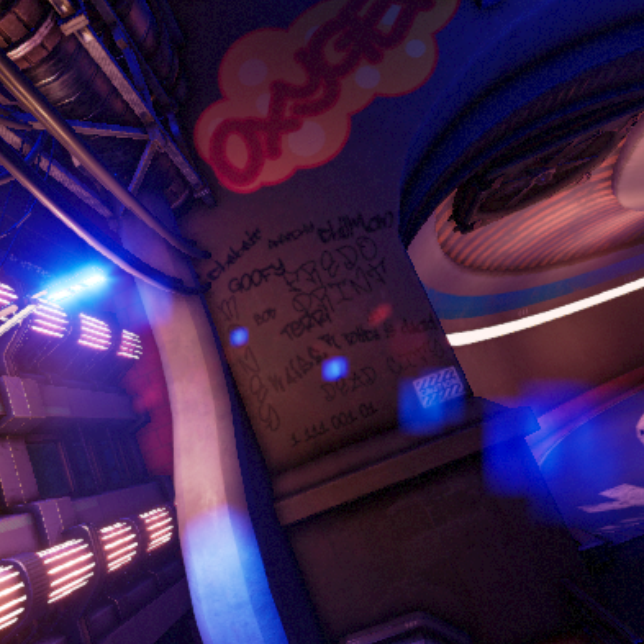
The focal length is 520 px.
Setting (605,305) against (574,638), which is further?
(605,305)

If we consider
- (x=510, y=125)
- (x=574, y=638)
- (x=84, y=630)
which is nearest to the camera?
(x=84, y=630)

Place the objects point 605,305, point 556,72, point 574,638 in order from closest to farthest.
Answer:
point 574,638 → point 556,72 → point 605,305

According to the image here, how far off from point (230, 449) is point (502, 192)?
660 inches

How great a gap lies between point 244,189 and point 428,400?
639cm

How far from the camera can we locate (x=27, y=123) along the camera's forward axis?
7.48m

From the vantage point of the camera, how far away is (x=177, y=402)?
9.41 meters

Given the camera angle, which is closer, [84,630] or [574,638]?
[84,630]

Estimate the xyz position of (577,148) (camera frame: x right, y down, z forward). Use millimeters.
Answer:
(9016, -6129, 19933)

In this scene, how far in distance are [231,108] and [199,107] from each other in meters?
0.85

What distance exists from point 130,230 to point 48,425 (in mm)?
4252

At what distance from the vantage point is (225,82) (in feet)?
42.8

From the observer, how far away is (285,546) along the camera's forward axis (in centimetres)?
986

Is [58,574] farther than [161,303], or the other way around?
[161,303]

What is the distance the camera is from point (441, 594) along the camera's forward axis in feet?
32.4

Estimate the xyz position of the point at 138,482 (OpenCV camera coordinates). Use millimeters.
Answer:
(-4728, 4130, 12876)

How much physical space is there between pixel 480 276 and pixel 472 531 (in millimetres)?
25470

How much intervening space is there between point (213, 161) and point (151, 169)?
8.19ft

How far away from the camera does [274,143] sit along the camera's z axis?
12579 mm

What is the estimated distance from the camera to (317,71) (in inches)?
505

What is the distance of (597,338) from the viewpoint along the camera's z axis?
47091 mm

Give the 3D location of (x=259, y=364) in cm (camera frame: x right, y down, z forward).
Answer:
(-142, 97, 1156)

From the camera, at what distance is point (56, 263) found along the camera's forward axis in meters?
13.4
